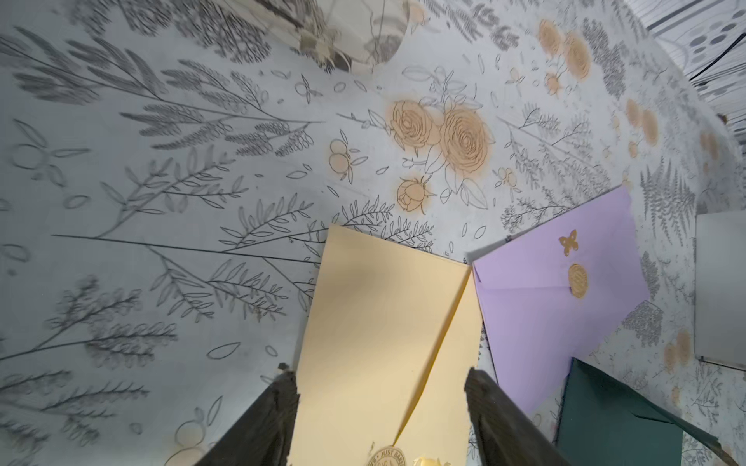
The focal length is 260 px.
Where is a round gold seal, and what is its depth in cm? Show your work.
Position in the image: (576, 274)
Edge pixels: (576, 264), (580, 298)
Size in pixels = sqrt((580 - 576)^2 + (298 - 264)^2) = 34 px
Physical size: about 2.6 cm
Distance = focal length * physical size / size in pixels = 260 * 2.6 / 34 = 19.9 cm
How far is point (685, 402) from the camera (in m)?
0.29
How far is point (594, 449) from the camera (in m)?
0.21
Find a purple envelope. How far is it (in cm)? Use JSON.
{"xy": [545, 326], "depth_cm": 19.2}
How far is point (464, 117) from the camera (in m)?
0.17
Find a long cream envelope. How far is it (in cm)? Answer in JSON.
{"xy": [389, 352], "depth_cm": 13.8}
